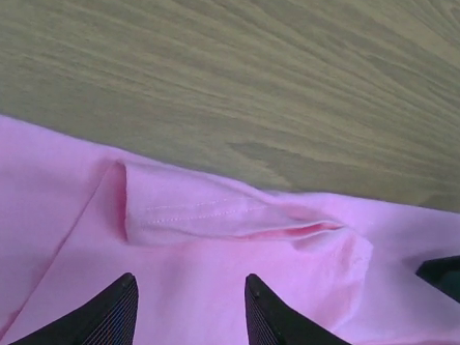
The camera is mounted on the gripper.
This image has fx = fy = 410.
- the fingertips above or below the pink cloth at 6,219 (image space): below
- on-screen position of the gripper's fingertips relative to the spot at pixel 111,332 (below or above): above
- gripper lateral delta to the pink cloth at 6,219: 0.083 m to the left
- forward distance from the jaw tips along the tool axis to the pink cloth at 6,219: 0.039 m
